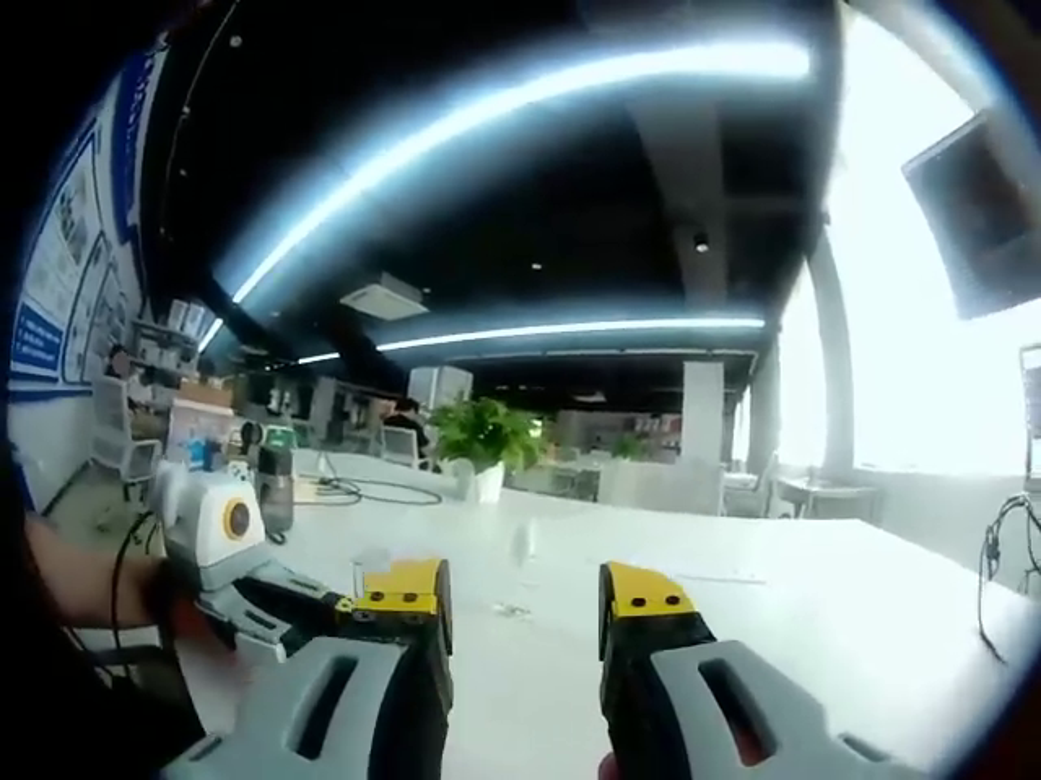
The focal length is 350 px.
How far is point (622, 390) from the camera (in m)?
5.335
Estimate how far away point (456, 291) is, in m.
3.784
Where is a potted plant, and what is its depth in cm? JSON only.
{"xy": [490, 439], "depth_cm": 97.2}
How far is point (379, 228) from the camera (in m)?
2.718
